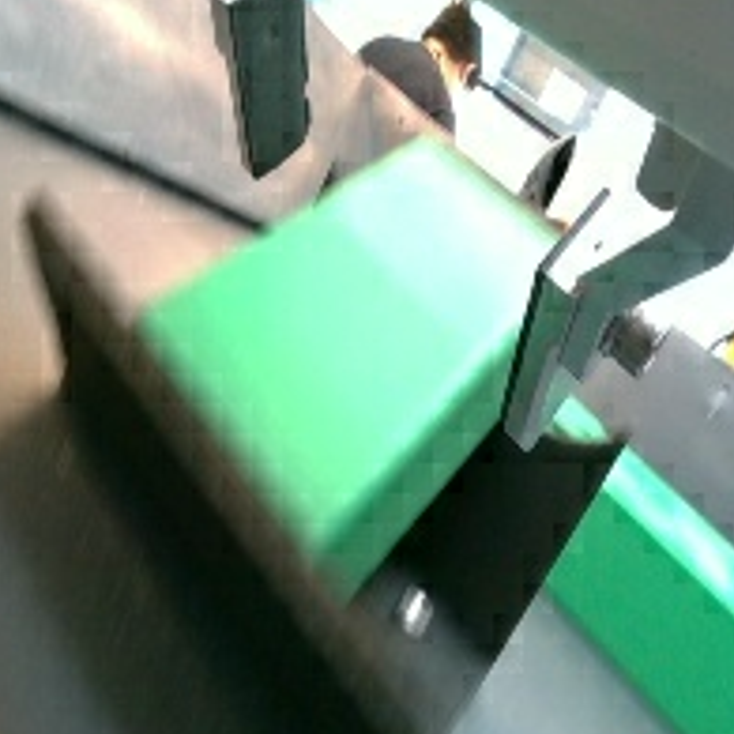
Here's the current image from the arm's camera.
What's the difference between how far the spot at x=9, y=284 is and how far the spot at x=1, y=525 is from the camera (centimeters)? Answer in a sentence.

Depth-wise, the spot at x=9, y=284 exceeds the spot at x=1, y=525 by 6.4 cm.

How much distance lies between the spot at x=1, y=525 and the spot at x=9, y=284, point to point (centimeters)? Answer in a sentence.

A straight line from the spot at x=1, y=525 to the spot at x=9, y=284 would be 8.5 cm long.

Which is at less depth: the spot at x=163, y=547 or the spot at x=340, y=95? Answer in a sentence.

Of the spot at x=340, y=95 and the spot at x=163, y=547, the one nearer the lens is the spot at x=163, y=547.

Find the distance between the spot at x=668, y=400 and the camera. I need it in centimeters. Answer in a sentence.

From the viewpoint of this photo, the spot at x=668, y=400 is 55.0 cm away.

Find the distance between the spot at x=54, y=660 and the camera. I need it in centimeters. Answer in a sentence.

Relative to the camera, the spot at x=54, y=660 sits at a depth of 10.0 cm.

